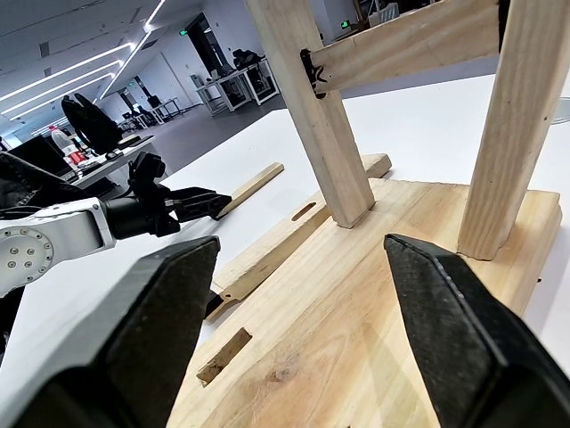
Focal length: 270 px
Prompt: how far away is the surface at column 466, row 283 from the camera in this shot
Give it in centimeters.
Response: The photo places the surface at column 466, row 283 at a depth of 6.3 centimetres.

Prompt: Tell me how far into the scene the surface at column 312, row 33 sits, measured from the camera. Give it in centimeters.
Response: The camera is separated from the surface at column 312, row 33 by 17.0 centimetres.

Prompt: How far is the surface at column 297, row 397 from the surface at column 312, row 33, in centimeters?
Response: The 3D distance between the surface at column 297, row 397 and the surface at column 312, row 33 comes to 20.7 centimetres.

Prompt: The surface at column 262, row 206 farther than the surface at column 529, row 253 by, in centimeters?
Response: Measured from the camera, the surface at column 262, row 206 sits behind the surface at column 529, row 253 by 23.5 centimetres.

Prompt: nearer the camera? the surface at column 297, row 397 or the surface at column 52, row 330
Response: In the comparison between the surface at column 297, row 397 and the surface at column 52, row 330, the closer to the camera is the surface at column 297, row 397.

